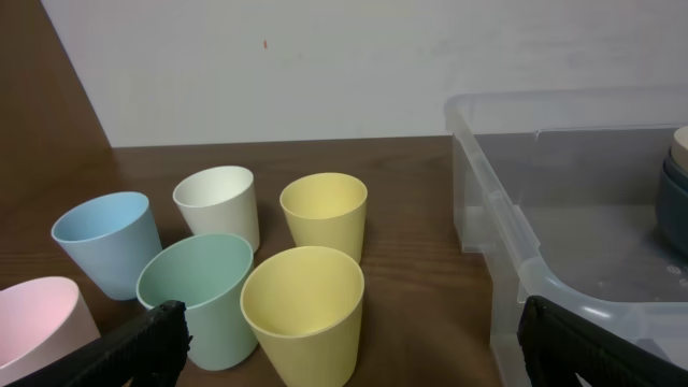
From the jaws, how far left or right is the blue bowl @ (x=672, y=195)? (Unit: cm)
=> Right: 26.6 cm
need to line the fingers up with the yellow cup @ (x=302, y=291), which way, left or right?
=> Left
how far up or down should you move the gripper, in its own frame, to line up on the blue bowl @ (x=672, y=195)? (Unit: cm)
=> Down: 5.2 cm
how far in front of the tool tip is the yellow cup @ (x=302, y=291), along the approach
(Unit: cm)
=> 12.7 cm
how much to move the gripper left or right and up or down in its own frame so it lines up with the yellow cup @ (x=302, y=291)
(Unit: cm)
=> Left: 3.1 cm, down: 10.4 cm
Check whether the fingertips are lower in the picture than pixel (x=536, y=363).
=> No
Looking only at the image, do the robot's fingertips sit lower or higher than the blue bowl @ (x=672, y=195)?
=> Lower
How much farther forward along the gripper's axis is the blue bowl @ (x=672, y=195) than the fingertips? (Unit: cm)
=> 18.2 cm
